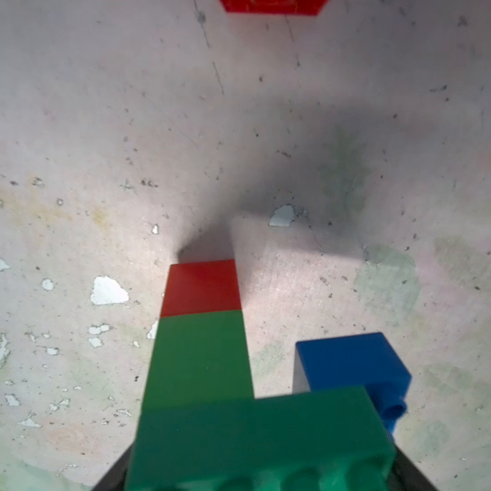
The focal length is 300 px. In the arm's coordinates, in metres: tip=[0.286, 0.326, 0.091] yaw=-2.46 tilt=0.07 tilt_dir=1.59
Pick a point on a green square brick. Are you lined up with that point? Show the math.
Green square brick: at (282, 463)
Where the gripper would land: (261, 297)
Error right in the picture ≈ 0.007 m
Error up in the picture ≈ 0.028 m (measured in the arm's xy plane; from this camera angle, the point appears below the landing spot)
Picture right, in the arm's axes = (cos(yaw), sin(yaw)) = (cos(-2.46), sin(-2.46)) = (-0.777, -0.630)
Picture up, in the arm's axes = (-sin(yaw), cos(yaw)) = (0.630, -0.777)
Move = error right · picture right + error up · picture up = 0.007 · (-0.777, -0.630) + 0.028 · (0.630, -0.777) = (0.012, -0.026) m
Target = tip + move = (0.286, 0.326) + (0.012, -0.026) = (0.298, 0.300) m
Distance to move = √(0.012² + (-0.026)²) = 0.029 m
Lined up (within 0.02 m)? 0.029 ≥ 0.02, so no
